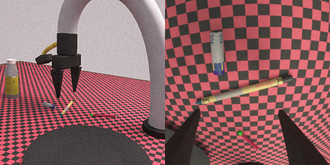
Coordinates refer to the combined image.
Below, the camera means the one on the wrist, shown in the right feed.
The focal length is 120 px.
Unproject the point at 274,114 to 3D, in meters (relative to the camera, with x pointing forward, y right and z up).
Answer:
(0.195, 0.044, -0.053)

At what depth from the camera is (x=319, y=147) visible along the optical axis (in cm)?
27.8

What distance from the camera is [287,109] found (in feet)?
0.625

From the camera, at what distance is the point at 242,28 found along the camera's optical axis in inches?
5.04

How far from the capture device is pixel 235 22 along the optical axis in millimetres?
125

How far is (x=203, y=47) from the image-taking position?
0.450ft

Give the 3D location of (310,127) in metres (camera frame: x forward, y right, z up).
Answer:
(0.221, 0.133, -0.092)

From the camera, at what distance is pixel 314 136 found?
241 millimetres

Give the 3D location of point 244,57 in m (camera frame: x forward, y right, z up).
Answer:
(0.146, -0.003, 0.030)

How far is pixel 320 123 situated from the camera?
21.8 centimetres

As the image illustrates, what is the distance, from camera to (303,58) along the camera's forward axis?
0.148 metres

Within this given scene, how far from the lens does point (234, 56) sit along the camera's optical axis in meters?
0.145
